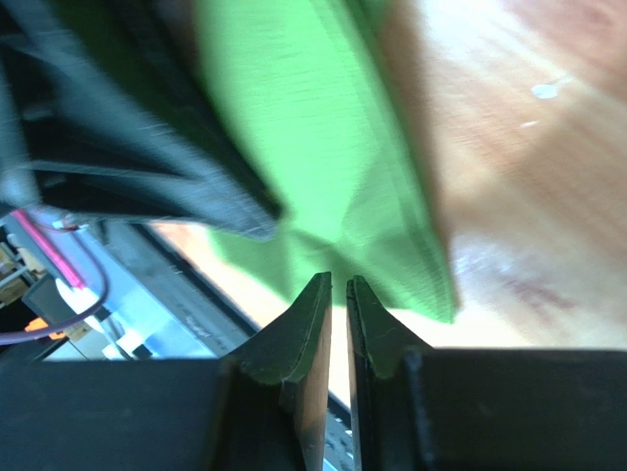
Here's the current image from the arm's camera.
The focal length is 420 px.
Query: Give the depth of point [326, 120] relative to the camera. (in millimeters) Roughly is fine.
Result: 123 mm
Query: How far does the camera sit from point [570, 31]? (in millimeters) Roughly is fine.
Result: 74 mm
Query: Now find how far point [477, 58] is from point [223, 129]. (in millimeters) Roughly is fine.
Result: 84 mm
